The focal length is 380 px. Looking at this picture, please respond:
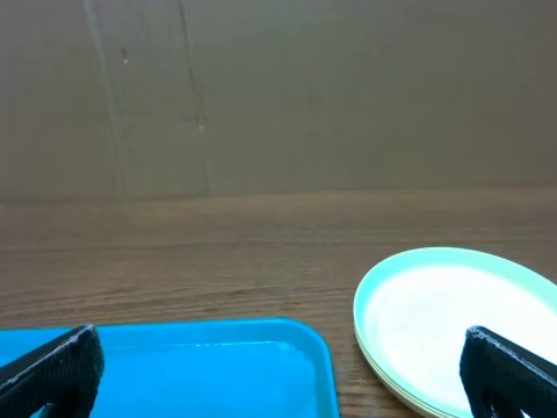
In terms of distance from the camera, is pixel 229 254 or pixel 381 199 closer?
pixel 229 254

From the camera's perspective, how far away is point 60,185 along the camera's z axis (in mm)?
669

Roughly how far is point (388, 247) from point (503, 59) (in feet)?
1.07

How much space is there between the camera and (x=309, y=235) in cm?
50.6

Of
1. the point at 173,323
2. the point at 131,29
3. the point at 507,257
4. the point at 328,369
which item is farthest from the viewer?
the point at 131,29

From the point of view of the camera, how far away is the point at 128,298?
41.0cm

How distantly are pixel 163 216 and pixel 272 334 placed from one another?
12.76 inches

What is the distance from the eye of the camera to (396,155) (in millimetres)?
602

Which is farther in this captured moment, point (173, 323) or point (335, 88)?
point (335, 88)

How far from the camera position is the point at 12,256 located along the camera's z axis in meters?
0.51

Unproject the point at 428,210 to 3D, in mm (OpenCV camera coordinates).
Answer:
(218, 2, 544)

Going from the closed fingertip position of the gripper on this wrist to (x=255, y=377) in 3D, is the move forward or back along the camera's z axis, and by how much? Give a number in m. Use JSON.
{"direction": "forward", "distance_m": 0.208}

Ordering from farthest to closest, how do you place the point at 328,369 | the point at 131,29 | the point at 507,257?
the point at 131,29, the point at 507,257, the point at 328,369

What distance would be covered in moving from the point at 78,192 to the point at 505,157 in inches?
28.52

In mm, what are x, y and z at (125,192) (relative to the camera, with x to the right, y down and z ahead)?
(-269, -30, 665)

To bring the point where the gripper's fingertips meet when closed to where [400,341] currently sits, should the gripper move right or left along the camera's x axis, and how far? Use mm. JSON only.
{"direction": "right", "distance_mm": 105}

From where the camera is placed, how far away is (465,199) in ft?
1.87

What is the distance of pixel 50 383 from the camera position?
7.5 cm

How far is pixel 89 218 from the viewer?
0.60m

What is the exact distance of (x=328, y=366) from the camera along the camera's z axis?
0.29 metres

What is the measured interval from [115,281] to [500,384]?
436mm

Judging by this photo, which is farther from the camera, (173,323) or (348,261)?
(348,261)

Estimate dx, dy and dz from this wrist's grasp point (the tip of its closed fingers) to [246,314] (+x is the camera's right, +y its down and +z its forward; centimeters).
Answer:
(-3.2, 7.0, 28.0)

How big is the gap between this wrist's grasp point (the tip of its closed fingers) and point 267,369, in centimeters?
23.6

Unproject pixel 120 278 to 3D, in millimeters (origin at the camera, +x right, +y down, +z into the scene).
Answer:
(-188, 82, 447)

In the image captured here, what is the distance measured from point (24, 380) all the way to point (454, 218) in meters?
0.53

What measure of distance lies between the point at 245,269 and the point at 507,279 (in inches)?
10.72
